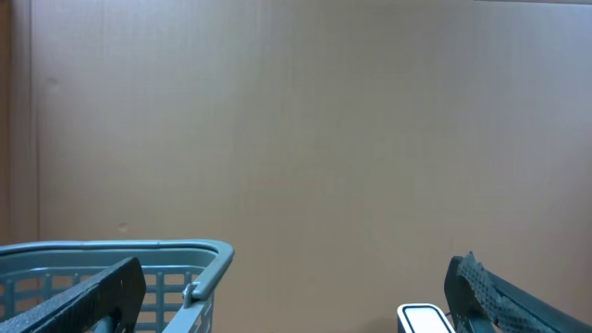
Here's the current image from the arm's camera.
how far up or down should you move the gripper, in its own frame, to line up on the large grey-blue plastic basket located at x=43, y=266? 20.2 centimeters down
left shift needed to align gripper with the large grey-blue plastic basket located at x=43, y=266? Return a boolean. true
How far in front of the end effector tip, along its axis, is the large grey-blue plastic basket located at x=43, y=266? about 20.6 centimeters
